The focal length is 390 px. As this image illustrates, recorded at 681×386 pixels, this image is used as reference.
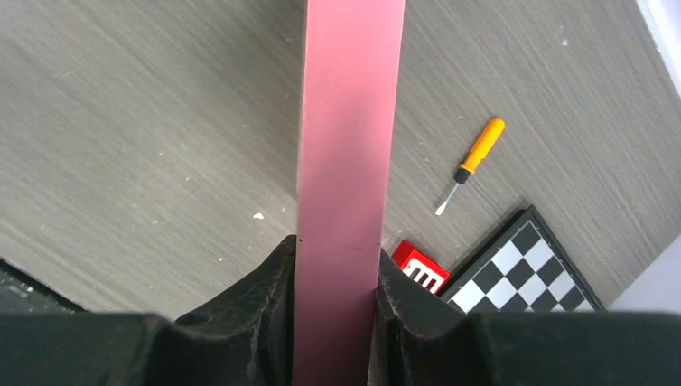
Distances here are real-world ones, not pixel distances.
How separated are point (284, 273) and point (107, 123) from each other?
1.115ft

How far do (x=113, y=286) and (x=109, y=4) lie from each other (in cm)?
27.2

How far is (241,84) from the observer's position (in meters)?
0.386

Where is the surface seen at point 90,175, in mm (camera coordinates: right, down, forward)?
(-239, -16, 371)

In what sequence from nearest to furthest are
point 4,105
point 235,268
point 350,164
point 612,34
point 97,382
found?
point 97,382 < point 350,164 < point 4,105 < point 235,268 < point 612,34

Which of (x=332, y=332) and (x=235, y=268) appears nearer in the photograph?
(x=332, y=332)

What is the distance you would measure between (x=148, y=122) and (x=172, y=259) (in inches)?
5.70

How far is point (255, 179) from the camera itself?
414mm

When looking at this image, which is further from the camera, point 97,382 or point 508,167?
point 508,167

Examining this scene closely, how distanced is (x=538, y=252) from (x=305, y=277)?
50.7cm

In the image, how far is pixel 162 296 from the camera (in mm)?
420

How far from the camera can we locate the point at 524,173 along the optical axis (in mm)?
508

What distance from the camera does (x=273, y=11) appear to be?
378mm

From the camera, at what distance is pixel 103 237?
0.388 m

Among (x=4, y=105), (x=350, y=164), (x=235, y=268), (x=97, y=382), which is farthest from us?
(x=235, y=268)

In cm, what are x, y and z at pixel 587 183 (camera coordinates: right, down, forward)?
(34.6, -1.2, 54.4)

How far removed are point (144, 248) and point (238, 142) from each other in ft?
0.483

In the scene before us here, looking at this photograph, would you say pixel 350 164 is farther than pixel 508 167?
No

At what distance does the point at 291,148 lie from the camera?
0.416 metres

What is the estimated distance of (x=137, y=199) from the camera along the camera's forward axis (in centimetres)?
38.8

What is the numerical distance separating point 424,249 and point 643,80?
0.377m

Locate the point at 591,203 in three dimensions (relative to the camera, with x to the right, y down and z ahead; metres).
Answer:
(0.358, 0.016, 0.554)

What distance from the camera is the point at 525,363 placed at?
0.103ft
